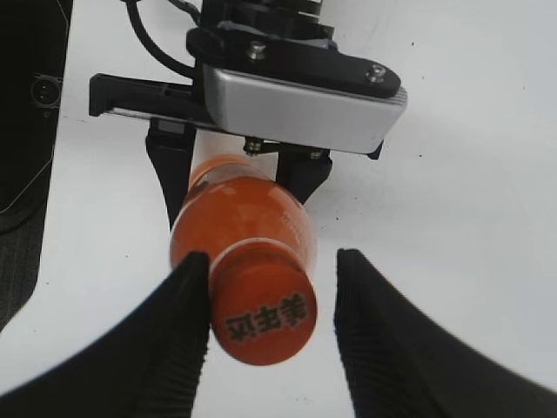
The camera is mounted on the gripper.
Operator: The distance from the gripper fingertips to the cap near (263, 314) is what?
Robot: 0.5 inches
